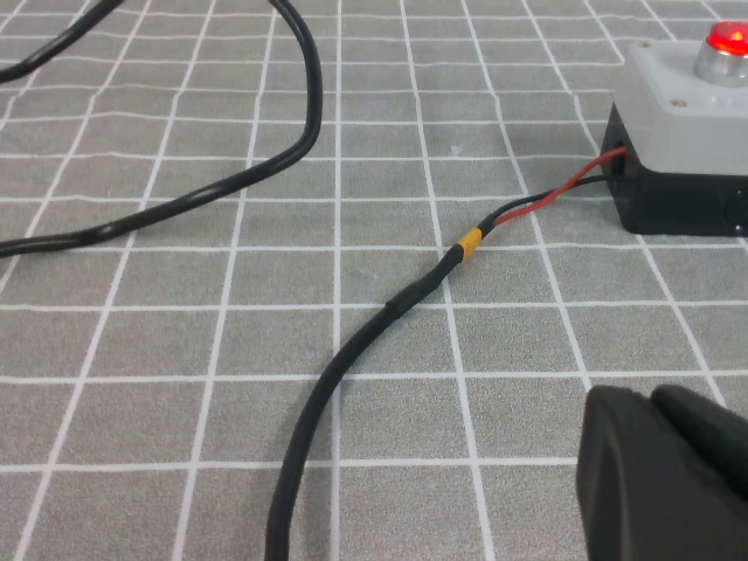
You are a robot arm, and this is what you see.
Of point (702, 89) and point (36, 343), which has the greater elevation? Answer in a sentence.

It's point (702, 89).

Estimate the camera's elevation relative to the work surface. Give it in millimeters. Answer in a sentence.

It's 214 millimeters up.

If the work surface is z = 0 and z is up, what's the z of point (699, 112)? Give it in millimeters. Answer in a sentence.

Its height is 64 millimeters.

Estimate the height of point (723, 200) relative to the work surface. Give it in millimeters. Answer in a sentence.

Its height is 20 millimeters.

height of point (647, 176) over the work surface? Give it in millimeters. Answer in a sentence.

Its height is 31 millimeters.

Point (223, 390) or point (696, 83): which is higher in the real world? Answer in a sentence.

Point (696, 83) is higher.

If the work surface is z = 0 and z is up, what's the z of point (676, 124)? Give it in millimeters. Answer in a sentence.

Its height is 59 millimeters.

